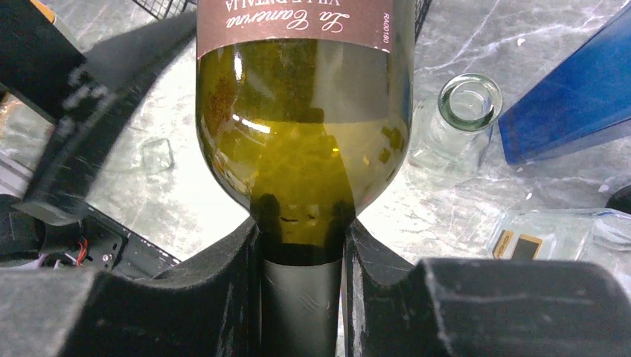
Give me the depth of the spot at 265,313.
roughly 11.2 cm
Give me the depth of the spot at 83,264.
roughly 50.5 cm
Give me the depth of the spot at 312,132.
roughly 8.8 cm
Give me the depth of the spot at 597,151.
roughly 36.2 cm
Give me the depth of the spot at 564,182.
roughly 36.7 cm
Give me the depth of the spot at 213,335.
roughly 6.5 cm
